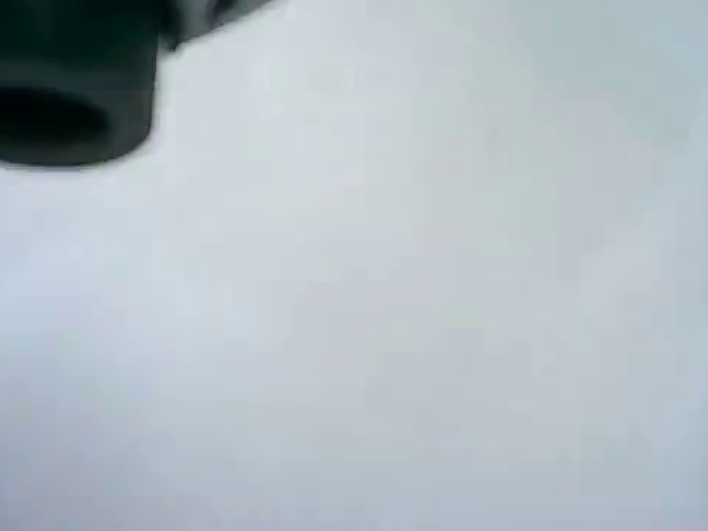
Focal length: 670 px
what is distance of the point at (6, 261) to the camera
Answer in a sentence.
Seen from the camera, the point at (6, 261) lies at a depth of 18.9 cm.
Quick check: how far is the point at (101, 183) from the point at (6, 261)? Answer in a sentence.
The 3D distance between the point at (101, 183) and the point at (6, 261) comes to 3.7 cm.
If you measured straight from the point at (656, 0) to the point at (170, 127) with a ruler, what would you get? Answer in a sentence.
The segment joining the point at (656, 0) and the point at (170, 127) has a length of 12.7 cm.
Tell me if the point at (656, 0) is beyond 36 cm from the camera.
No
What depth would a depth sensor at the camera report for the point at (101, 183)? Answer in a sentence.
From where the picture was taken, the point at (101, 183) is about 17.9 cm away.
